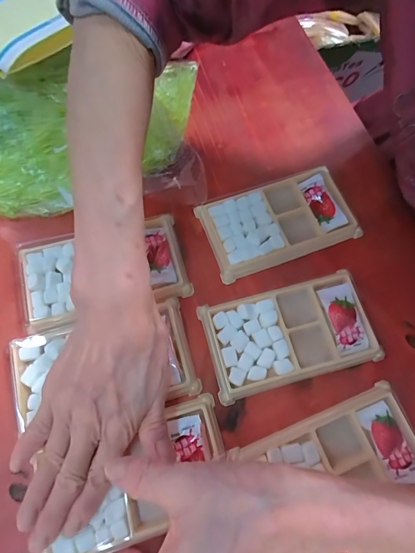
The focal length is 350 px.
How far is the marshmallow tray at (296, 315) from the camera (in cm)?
28.7
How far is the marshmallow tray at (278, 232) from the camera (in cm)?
32.3
